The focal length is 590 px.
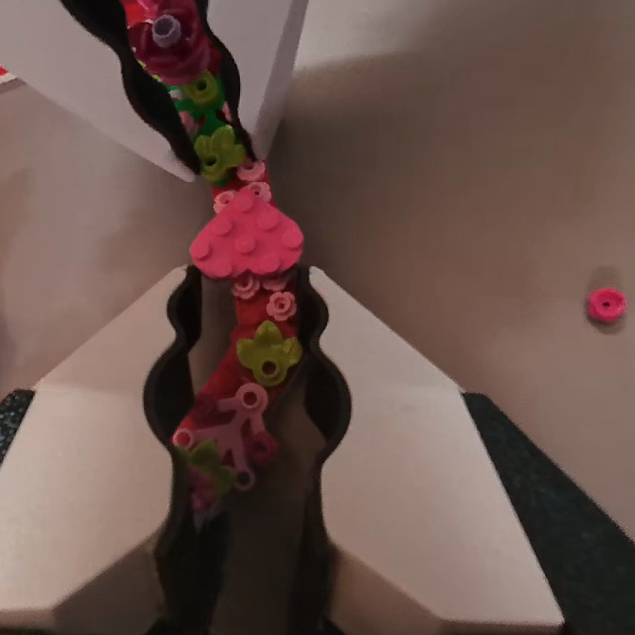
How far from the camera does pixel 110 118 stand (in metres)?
0.12

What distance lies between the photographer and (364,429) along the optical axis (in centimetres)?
8.9

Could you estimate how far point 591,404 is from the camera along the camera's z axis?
0.14 m

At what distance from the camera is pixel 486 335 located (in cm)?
14.7

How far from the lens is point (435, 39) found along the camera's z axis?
174 mm

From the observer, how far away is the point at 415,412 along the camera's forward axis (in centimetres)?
9.3

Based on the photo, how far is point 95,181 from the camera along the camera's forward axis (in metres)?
0.17

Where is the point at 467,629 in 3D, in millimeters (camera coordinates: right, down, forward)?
(15, 33, 64)

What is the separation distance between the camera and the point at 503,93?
166mm

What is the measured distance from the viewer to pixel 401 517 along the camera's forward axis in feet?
0.25
